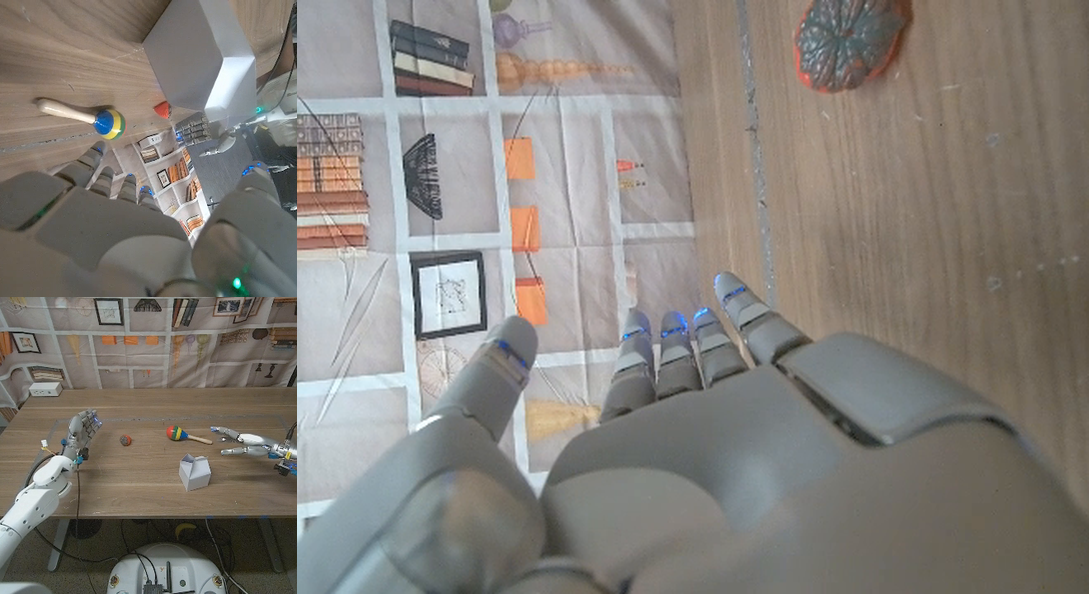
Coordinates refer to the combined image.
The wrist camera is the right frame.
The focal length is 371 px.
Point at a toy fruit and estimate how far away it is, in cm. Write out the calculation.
Location: (851, 39)
Edge pixels: (795, 47), (897, 47)
Apparent span = 897 - 795 = 102 px
Real span ≈ 4.1 cm
Depth = focal length × real span / apparent span = 371 × 4.1 / 102 = 14.9 cm
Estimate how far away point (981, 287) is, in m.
0.13
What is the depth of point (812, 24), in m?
0.16
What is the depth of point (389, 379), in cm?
50.4
